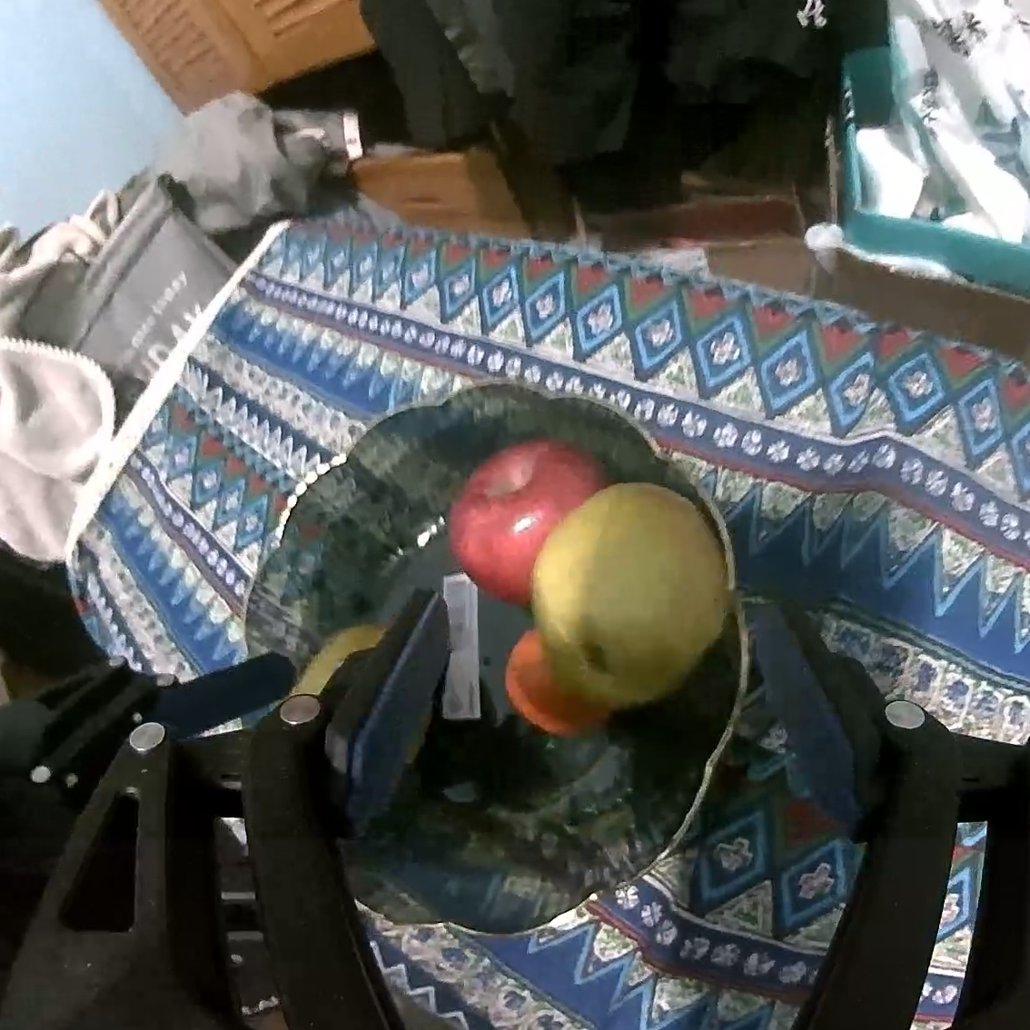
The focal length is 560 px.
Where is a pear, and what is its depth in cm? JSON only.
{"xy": [628, 593], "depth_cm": 15.1}
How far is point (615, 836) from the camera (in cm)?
19.5
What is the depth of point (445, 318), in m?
0.349
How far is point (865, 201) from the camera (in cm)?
37.6
